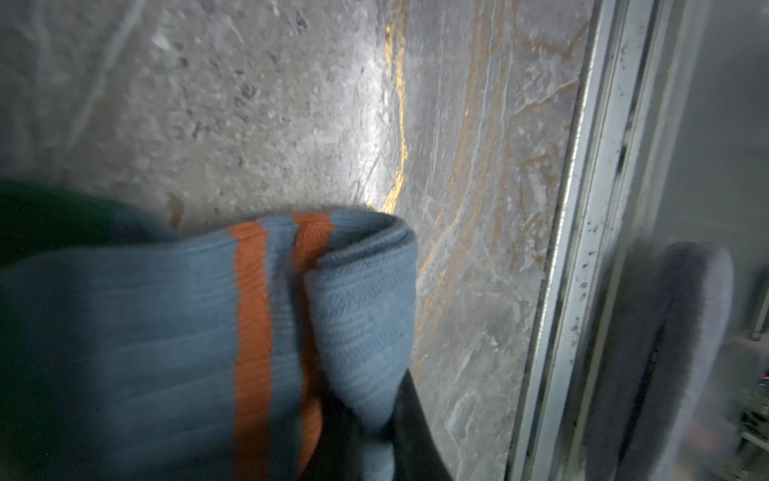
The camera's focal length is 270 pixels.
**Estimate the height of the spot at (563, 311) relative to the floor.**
Its height is 0 mm.

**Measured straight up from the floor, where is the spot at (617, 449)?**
Its height is 26 mm.

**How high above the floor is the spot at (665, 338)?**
It's 31 mm up.

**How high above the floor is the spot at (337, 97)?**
Its height is 0 mm.

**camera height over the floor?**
The camera is at 78 mm.

